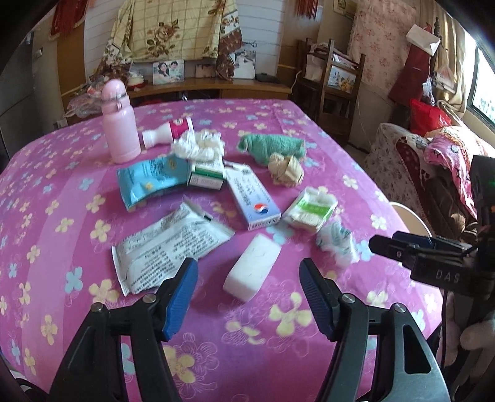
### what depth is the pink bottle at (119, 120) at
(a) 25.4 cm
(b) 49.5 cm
a

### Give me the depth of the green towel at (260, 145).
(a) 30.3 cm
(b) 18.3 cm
a

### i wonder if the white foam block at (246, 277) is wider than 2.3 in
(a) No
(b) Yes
a

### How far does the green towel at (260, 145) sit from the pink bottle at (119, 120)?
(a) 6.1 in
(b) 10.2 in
b

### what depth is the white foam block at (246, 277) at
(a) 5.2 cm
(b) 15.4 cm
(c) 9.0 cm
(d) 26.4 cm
b

